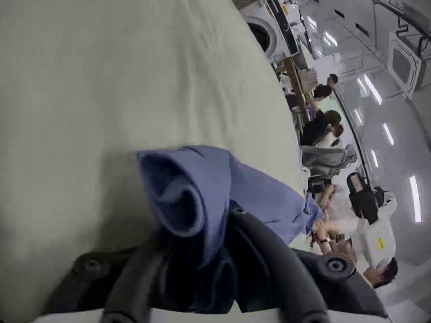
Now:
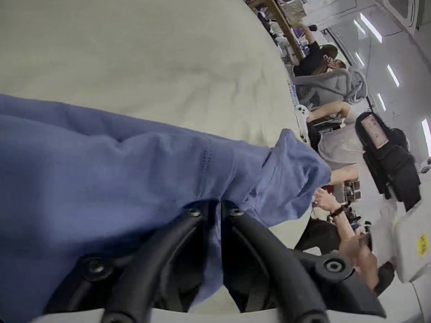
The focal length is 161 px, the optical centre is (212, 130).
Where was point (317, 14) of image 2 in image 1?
[325, 71]
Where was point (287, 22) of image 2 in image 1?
[302, 90]
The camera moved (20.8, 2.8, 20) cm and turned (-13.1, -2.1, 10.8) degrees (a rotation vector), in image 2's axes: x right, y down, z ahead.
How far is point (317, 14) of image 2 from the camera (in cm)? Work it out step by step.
In image 1: (325, 71)
Lens distortion: too large to triangulate
Estimated depth ≈ 408.1 cm
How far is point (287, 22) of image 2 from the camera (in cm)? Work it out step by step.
In image 1: (302, 90)
Lens distortion: too large to triangulate
Estimated depth ≈ 117.2 cm
